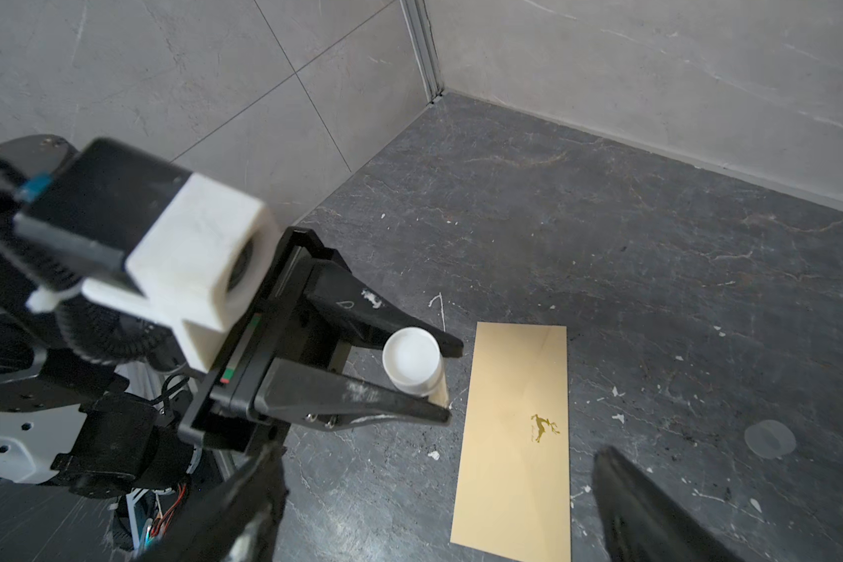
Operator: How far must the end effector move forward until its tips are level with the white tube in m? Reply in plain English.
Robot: Around 0.047 m forward.
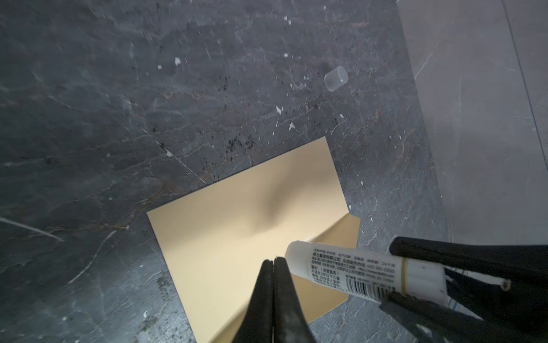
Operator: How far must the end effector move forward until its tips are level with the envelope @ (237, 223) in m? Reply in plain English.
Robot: Around 0.074 m forward.
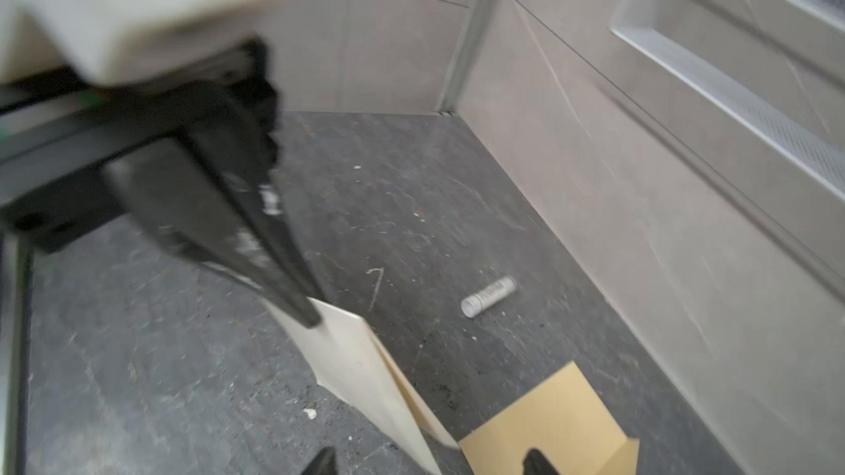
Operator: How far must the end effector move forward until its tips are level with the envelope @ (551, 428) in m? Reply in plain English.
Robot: Around 0.208 m forward.
